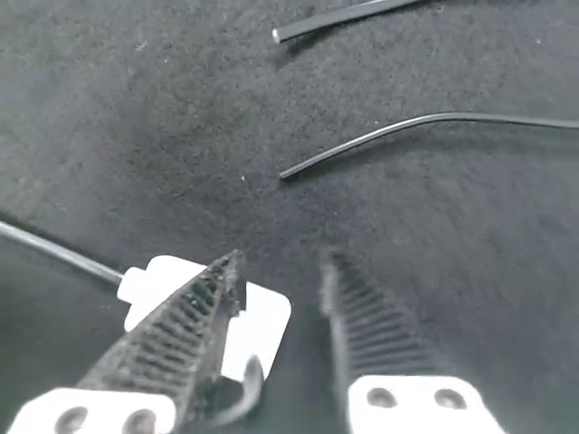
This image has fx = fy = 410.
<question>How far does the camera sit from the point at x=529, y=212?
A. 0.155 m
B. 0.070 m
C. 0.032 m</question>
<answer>A.</answer>
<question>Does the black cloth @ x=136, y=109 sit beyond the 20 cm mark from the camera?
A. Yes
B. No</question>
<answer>B.</answer>
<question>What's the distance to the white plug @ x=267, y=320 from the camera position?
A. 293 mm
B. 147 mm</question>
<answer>B.</answer>
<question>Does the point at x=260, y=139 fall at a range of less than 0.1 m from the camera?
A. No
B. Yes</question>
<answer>A.</answer>
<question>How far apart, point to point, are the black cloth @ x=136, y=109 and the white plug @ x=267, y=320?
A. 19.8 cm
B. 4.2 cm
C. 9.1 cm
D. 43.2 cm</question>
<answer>C.</answer>
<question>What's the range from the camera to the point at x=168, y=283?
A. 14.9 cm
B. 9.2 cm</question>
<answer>A.</answer>
